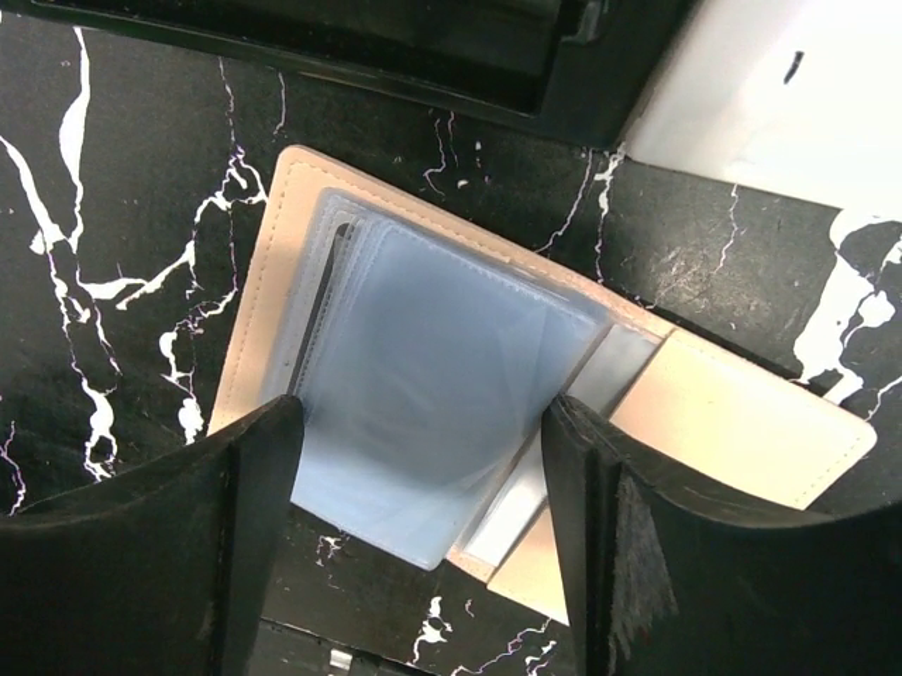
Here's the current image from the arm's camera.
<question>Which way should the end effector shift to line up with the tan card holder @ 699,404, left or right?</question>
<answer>Right</answer>
